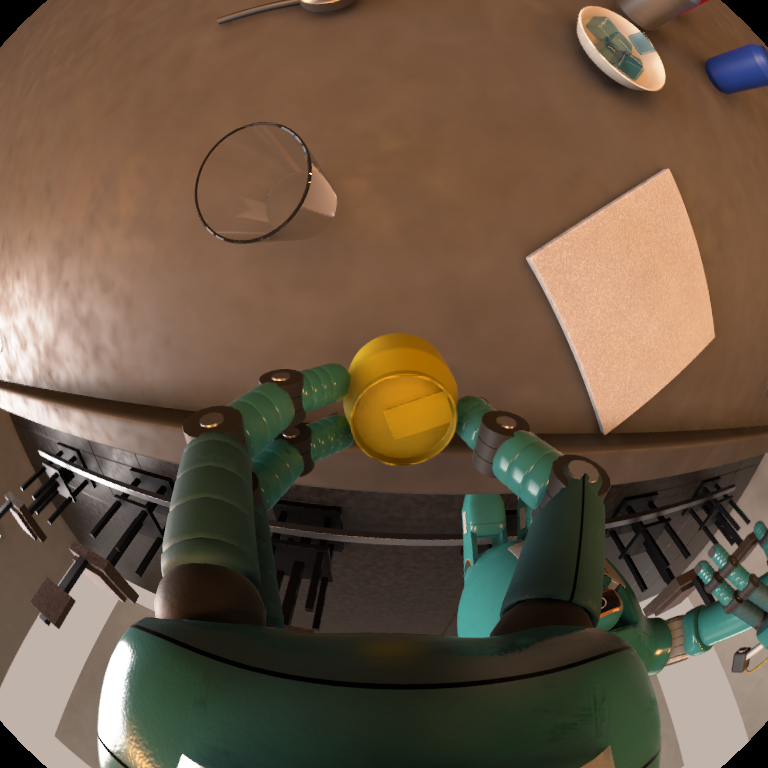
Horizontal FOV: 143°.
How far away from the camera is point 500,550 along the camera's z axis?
60.0 centimetres

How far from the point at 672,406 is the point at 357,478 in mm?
409

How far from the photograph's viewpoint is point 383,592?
6.577 ft

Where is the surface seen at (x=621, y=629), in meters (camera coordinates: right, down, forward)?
(0.399, 0.413, 0.286)

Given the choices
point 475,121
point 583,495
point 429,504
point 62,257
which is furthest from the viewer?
point 429,504

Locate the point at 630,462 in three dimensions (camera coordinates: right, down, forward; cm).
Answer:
(28.7, 9.1, 27.0)

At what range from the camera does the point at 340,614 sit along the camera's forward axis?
222.7 centimetres

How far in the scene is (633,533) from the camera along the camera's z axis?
178.1 centimetres

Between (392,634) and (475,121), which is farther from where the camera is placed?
(475,121)

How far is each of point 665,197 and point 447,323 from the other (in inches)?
10.98

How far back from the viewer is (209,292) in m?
0.25

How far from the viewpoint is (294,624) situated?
243.1 centimetres

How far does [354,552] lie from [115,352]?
1888 mm

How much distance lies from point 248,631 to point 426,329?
0.811 ft

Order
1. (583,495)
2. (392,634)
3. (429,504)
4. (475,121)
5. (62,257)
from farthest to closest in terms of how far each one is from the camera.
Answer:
1. (429,504)
2. (62,257)
3. (475,121)
4. (583,495)
5. (392,634)

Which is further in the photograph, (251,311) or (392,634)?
(251,311)

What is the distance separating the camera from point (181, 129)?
17.7 centimetres

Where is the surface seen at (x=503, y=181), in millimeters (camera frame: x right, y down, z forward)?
(98, -166, 201)

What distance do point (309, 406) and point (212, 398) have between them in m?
0.24

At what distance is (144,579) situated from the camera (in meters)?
2.48

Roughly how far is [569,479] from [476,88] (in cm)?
29.2

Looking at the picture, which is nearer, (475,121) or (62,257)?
(475,121)

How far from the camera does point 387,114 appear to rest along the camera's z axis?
18.2cm
